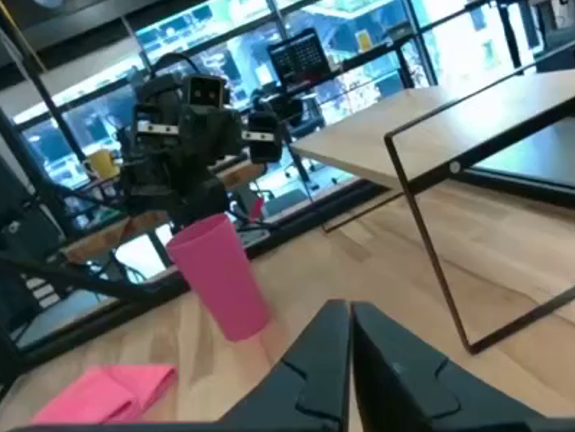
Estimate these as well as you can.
**Quick one: the tall pink-red tumbler seen at <205, 247> or the mug seen at <100, 163>, which is farther out from the camera?**
Farther: the mug

**is the tall pink-red tumbler seen at <205, 247> thinner than 0.05 m across
(Y/N)**
N

